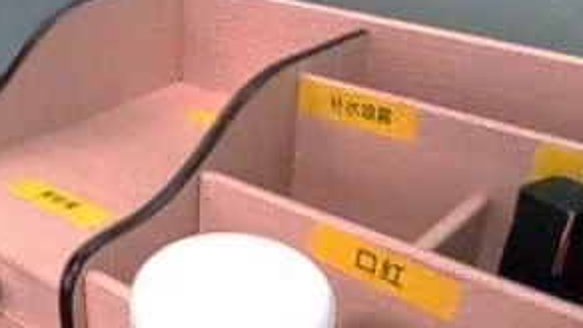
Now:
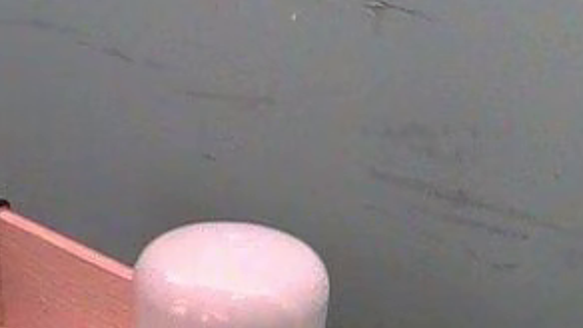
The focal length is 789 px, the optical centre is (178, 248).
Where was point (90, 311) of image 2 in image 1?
[260, 43]
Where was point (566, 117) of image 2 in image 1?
out of view
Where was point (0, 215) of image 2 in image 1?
out of view
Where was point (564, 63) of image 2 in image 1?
out of view
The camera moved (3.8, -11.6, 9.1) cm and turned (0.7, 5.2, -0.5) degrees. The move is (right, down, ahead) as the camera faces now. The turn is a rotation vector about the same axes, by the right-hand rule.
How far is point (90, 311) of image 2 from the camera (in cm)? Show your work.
Same point in image 1: (260, 43)
Lens distortion: small
Corrected for the turn = (260, 43) rotated by (-0.7, -5.2, 0.5) degrees = (190, 55)
Shift in y = 55 - 311 = -256 px
Pixels from centre = 55 - 248 = -193 px
Depth = (focal length · move down - pixels from centre · move ahead) / shift = (789 · (-11.6) - (-193) · 9.1) / (-256) = (-9152.4 - (-1756.3)) / (-256) = -7396.1 / (-256) = 28.9 cm
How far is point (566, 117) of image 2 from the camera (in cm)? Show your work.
Same point in image 1: out of view, so can't triangulate
Depth ≈ 24.6 cm
